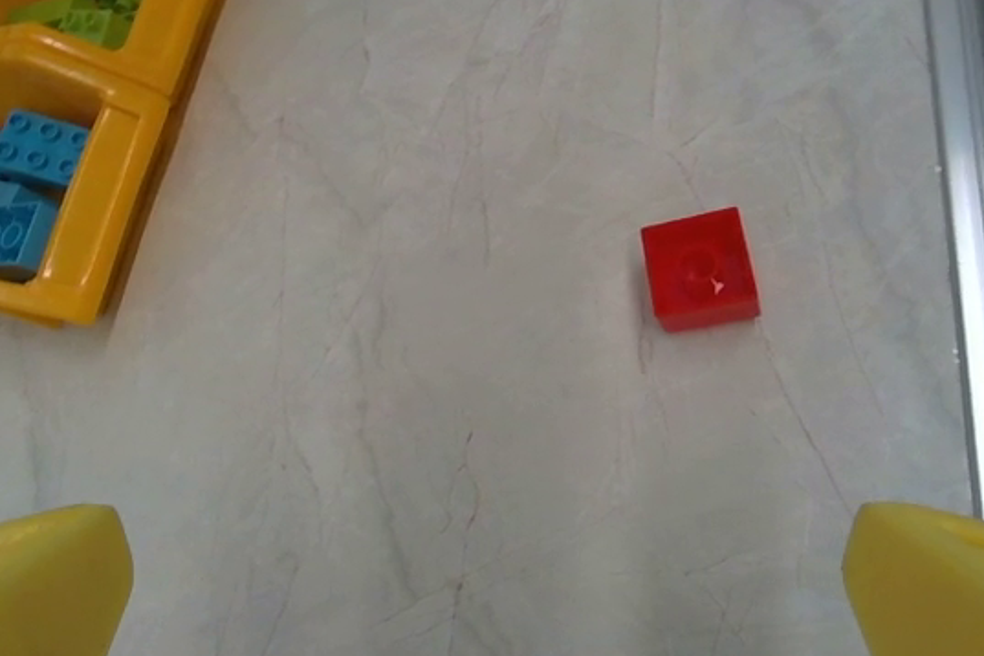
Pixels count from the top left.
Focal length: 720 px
Would the gripper have to move left or right to meet the blue brick near (37, 149)? Answer: Left
If the end effector travels 0.3 m straight along where it's pointed, does it stop short of the red lego near (700, 273)? Answer yes or no. Answer: No
Say whether the arm needs to shift left or right to align with the red lego near (700, 273). Answer: Right
